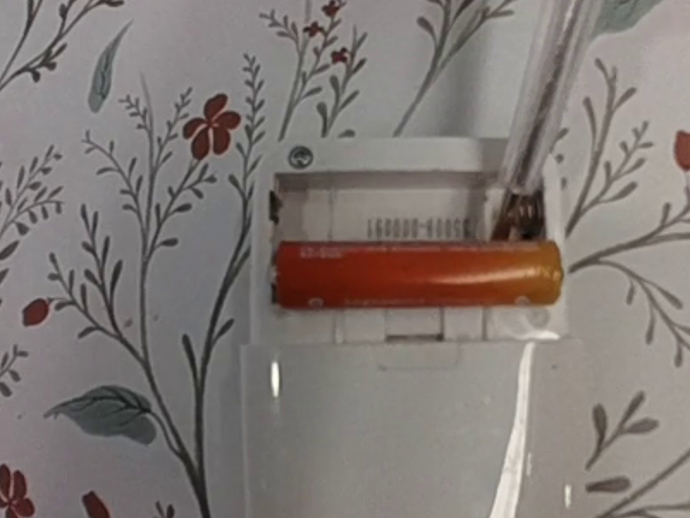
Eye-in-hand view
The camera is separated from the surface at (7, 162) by 142 mm.
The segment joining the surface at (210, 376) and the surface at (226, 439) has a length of 13 mm.
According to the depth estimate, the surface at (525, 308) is 90 mm from the camera.
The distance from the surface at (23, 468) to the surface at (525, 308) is 123 mm.
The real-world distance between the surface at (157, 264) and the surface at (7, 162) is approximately 61 mm.
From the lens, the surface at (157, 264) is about 124 mm away.
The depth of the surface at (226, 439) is 114 mm.
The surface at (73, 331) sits 127 mm from the camera.
